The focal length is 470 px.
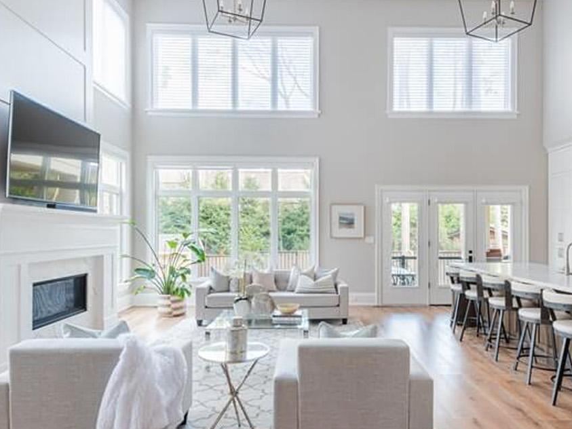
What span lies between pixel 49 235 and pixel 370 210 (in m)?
5.38

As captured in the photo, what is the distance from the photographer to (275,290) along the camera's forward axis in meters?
7.31

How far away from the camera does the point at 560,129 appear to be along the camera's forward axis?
7860 millimetres

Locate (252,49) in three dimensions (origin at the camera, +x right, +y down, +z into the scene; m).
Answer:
(-0.58, -3.00, 8.74)

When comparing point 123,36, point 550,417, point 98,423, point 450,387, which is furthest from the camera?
point 123,36

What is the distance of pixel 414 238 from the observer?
8591mm

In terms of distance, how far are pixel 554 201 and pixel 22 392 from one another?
8.46 metres

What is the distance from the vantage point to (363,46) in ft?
28.2

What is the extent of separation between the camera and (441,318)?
7.27 metres

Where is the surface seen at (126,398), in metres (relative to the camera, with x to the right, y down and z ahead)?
(-0.81, 0.94, 2.48)

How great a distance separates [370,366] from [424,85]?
7231mm

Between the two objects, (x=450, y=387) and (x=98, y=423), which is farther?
(x=450, y=387)

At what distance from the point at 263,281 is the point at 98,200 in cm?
263

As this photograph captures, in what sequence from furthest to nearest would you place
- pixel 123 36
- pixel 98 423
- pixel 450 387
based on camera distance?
1. pixel 123 36
2. pixel 450 387
3. pixel 98 423

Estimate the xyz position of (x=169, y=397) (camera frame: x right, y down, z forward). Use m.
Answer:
(-0.67, 1.07, 2.82)

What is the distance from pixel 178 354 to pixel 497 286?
12.0ft

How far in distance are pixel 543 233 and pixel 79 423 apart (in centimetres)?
834

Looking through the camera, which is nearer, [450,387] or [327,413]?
[327,413]

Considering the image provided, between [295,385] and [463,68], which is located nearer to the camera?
[295,385]

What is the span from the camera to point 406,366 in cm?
254

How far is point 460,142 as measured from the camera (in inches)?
337

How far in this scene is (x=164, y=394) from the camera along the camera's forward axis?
275cm

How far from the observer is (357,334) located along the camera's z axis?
293cm
